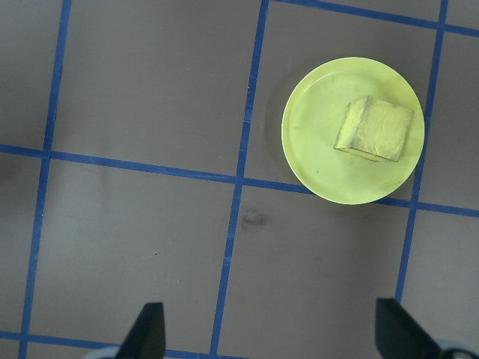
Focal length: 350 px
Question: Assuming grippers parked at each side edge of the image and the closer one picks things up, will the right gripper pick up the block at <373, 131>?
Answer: yes

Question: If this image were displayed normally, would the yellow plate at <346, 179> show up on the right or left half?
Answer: right

